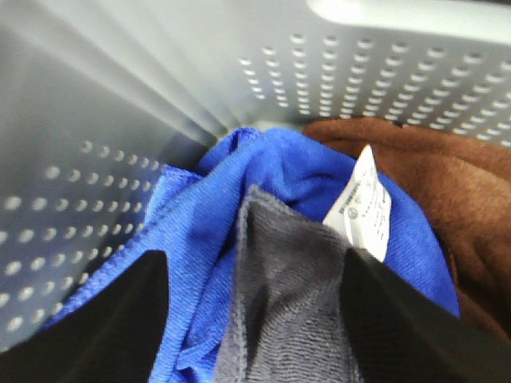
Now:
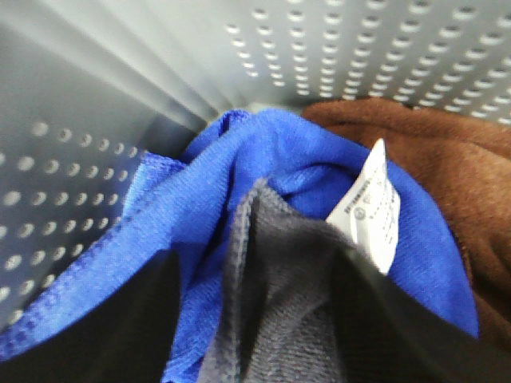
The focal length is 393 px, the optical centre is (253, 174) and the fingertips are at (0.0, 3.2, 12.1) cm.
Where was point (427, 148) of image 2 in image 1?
[414, 161]
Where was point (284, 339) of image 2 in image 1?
[290, 329]
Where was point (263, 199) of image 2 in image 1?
[265, 204]
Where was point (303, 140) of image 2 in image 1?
[305, 154]
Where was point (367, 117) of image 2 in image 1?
[362, 134]
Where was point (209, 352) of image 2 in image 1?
[224, 339]
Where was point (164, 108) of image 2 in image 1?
[181, 126]
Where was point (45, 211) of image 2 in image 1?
[85, 216]
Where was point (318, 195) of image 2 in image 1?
[318, 202]
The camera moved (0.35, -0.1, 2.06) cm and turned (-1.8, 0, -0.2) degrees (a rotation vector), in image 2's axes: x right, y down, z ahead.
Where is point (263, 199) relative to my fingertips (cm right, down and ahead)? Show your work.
Match in image 1: (265, 204)
Lens distortion: small
With the camera's turn undone = (265, 204) rotated by (1.8, 0, 0.2) degrees = (265, 192)
Shift in y = 192 - 199 = -7 px, too small to triangulate
Depth ~ 12.6 cm
Right of the camera = (x - centre x) * depth / focal length = (263 - 253) * 12.6 / 393 = 0.3 cm
Down from the camera = (y - centre y) * depth / focal length = (199 - 174) * 12.6 / 393 = 0.8 cm
From the fingertips = (right, down, depth) - fingertips = (0.3, 0.8, 12.6) - (0.0, 3.2, 12.1) = (0.3, -2.4, 0.5) cm
Between the fingers? no
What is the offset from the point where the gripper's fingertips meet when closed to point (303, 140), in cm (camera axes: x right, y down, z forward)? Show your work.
Match in image 1: (305, 154)
Lens distortion: small
With the camera's turn undone = (305, 154) rotated by (1.8, 0, 0.2) degrees = (305, 142)
Shift in x = 305 - 303 = 2 px, too small to triangulate
Depth ~ 14.2 cm
Right of the camera = (x - centre x) * depth / focal length = (303 - 253) * 14.2 / 393 = 1.8 cm
Down from the camera = (y - centre y) * depth / focal length = (140 - 174) * 14.2 / 393 = -1.2 cm
From the fingertips = (right, down, depth) - fingertips = (1.8, -1.2, 14.2) - (0.0, 3.2, 12.1) = (1.8, -4.4, 2.1) cm
Between the fingers? no
